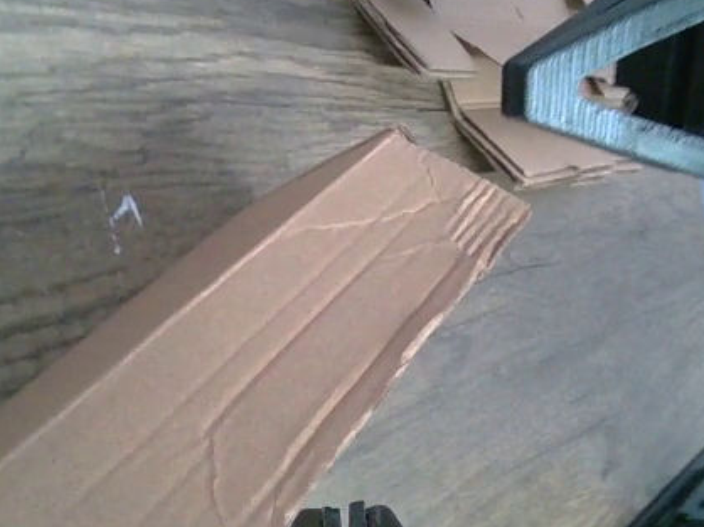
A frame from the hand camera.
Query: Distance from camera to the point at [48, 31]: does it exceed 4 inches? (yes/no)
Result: yes
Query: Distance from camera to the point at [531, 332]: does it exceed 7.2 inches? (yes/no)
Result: yes
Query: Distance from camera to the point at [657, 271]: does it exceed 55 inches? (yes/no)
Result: no
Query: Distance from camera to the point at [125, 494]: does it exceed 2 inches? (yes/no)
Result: yes
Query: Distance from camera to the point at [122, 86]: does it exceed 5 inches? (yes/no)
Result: yes
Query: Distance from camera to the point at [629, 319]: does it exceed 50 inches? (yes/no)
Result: no
